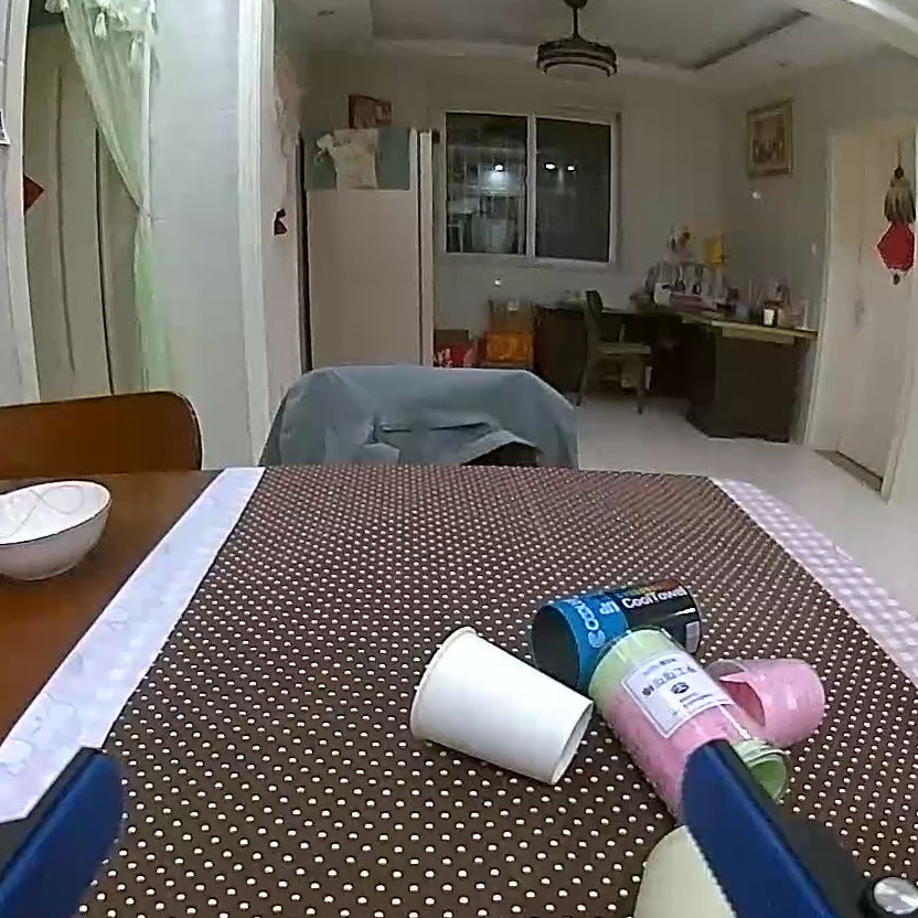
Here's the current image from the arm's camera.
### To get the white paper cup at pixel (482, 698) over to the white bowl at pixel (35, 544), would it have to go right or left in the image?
left

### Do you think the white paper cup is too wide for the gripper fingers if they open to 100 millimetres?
no

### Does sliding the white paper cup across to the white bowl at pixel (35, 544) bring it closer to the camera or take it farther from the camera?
farther

